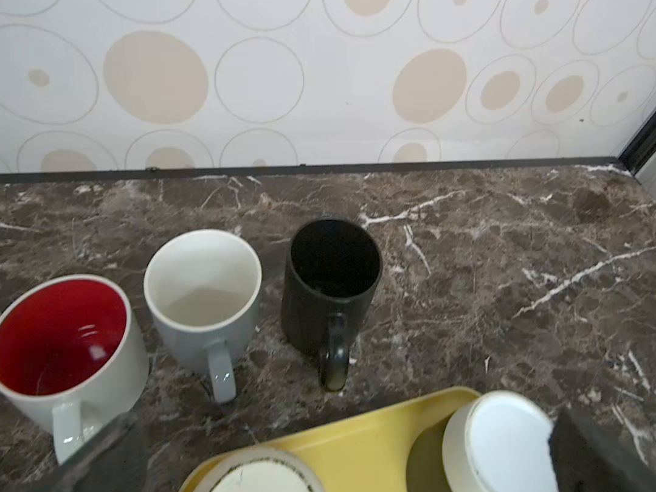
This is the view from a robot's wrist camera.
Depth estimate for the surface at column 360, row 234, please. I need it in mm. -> 362mm
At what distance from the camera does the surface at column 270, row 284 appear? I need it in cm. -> 43.1cm
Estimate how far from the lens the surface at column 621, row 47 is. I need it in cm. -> 52.9cm
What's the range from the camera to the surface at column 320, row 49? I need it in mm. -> 459mm
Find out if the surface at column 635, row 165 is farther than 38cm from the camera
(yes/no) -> Yes
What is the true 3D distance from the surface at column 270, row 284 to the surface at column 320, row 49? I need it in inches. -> 10.1in
